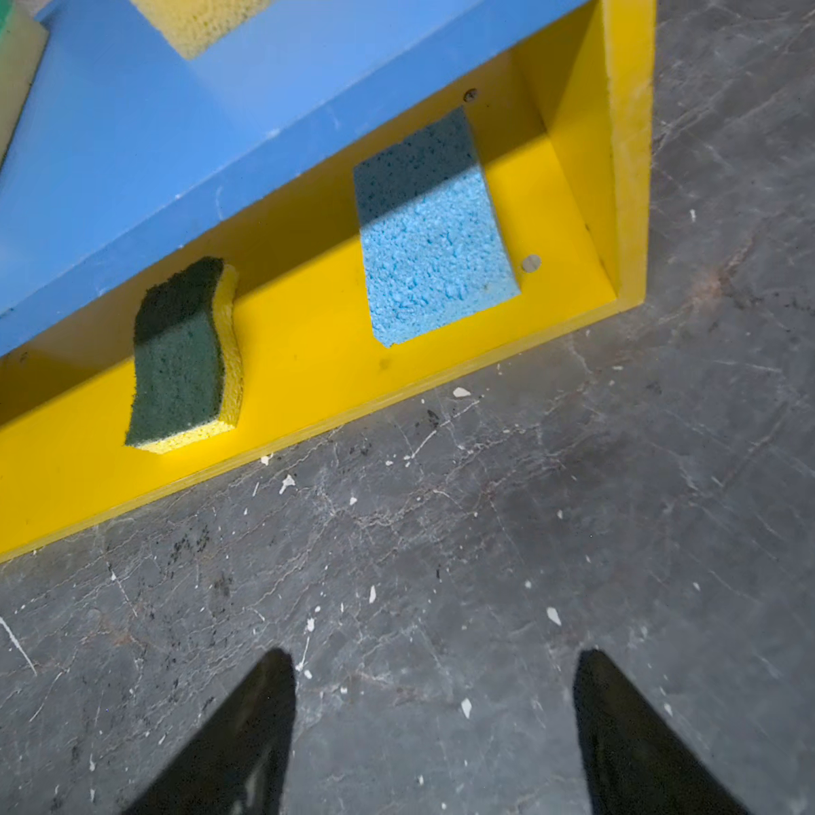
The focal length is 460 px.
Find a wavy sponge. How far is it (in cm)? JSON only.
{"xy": [185, 341], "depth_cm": 27.7}
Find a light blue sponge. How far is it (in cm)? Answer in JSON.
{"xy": [438, 269], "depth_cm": 23.2}
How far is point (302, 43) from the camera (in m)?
0.121
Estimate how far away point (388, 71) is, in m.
0.106
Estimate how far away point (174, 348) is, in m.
0.279
